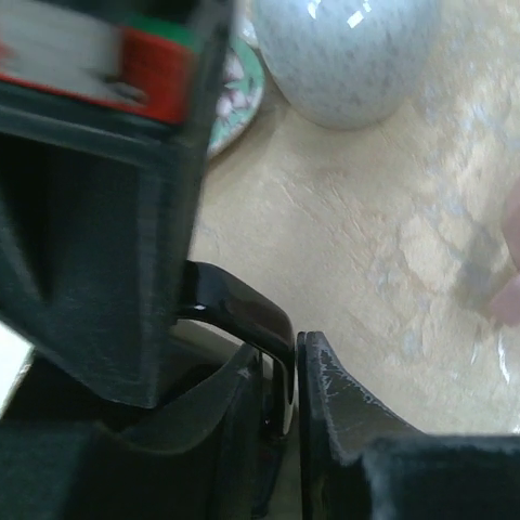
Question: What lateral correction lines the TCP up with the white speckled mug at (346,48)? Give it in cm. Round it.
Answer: Right by 2 cm

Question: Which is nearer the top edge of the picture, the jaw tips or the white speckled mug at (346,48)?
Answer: The white speckled mug at (346,48)

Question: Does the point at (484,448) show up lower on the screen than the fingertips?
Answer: Yes

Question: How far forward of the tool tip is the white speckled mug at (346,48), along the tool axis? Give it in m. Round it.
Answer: 0.13 m

